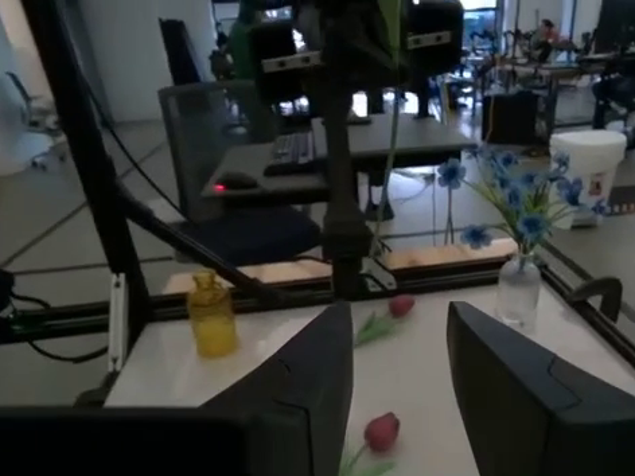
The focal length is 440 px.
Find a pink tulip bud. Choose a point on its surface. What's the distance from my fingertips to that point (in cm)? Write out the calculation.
Where the fingertips would meet: at (403, 319), depth ≈ 10.9 cm
Pink tulip bud: at (382, 428), depth ≈ 48.9 cm
Forward = object depth - fingertip depth = 48.9 - 10.9 = 38.0 cm
Right of the fingertips ≈ 1.4 cm
Down from the fingertips ≈ 18.7 cm
Straight-line distance = √(forward² + right² + down²) = √(38.0² + 1.4² + 18.7²) = 42.4 cm
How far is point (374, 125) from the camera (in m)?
1.532
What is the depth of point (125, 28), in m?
5.097
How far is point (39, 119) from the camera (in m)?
4.830
